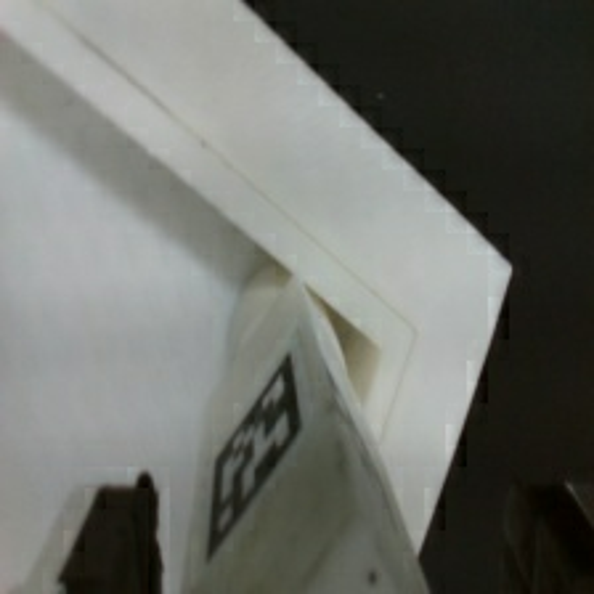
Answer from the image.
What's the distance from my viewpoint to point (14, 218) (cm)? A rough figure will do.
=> 12 centimetres
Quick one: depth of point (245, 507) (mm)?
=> 68 millimetres
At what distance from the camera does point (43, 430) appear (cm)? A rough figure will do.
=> 13 centimetres
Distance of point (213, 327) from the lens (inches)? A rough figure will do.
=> 5 inches
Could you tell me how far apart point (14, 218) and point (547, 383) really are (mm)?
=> 180 millimetres
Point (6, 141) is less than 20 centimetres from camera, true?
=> yes
